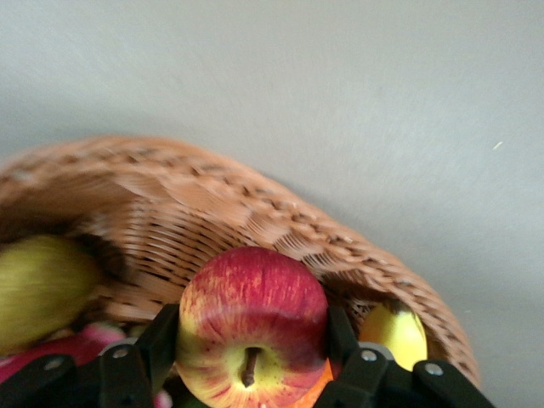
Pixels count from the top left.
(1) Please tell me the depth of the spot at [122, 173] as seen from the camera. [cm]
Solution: 15.9 cm
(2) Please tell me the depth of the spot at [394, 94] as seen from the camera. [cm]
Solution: 22.1 cm
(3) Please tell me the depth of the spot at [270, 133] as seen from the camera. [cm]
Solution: 21.9 cm
